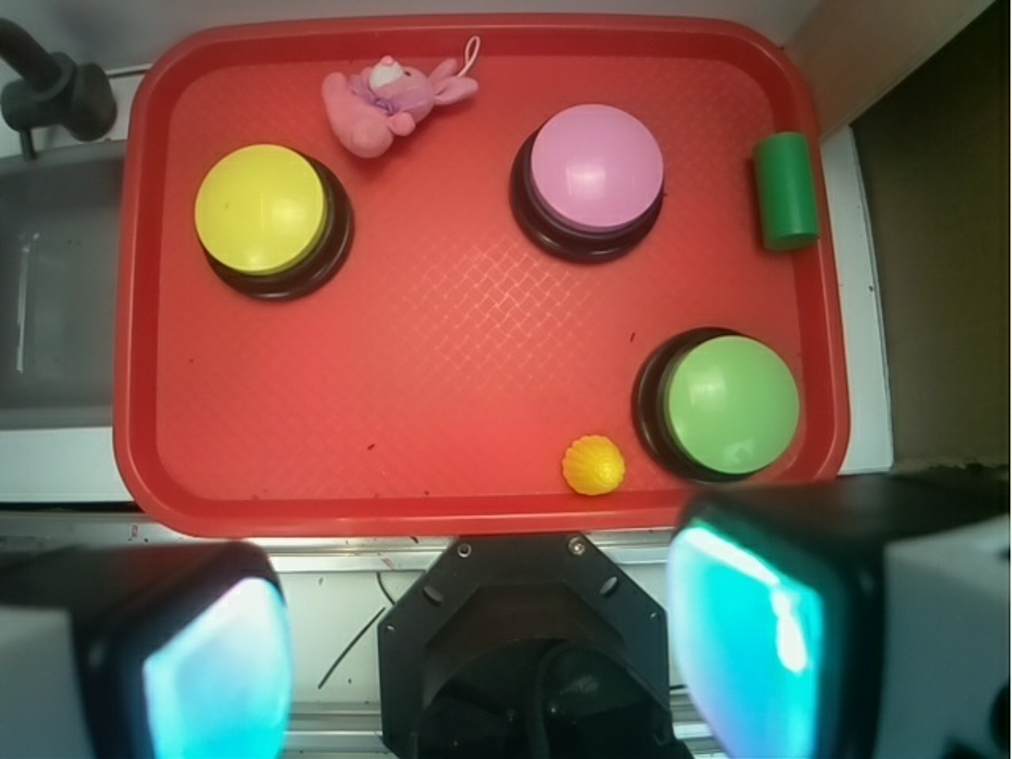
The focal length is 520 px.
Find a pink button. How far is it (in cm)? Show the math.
Position in the image: (593, 176)
Opposite edges: (530, 169), (663, 169)
Size in the image = 663 - 530 = 133 px
Real size ~ 7.2 cm
Distance from the camera = focal length * real size / size in the image = 520 * 7.2 / 133 = 28.2 cm
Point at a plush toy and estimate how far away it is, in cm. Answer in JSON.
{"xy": [385, 101], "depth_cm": 28.3}
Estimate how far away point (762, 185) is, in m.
0.303
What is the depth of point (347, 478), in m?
0.297
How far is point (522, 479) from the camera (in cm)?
29.9
